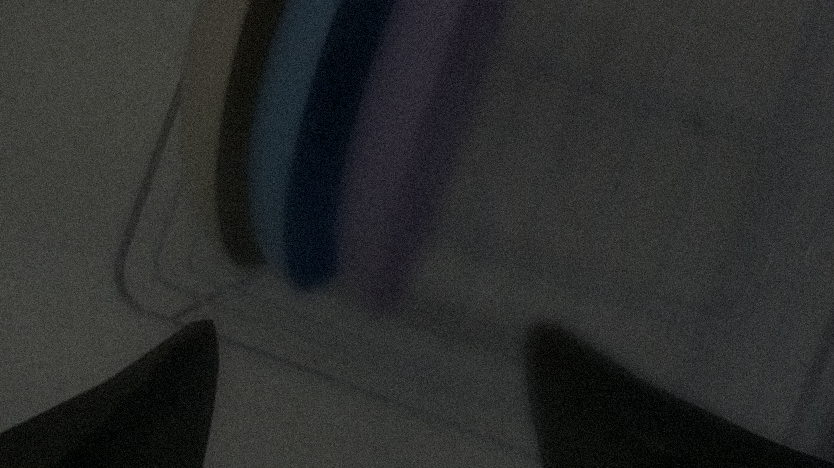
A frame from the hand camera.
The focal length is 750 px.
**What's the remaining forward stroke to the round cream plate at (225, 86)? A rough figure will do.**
11 centimetres

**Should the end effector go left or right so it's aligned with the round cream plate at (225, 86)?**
left

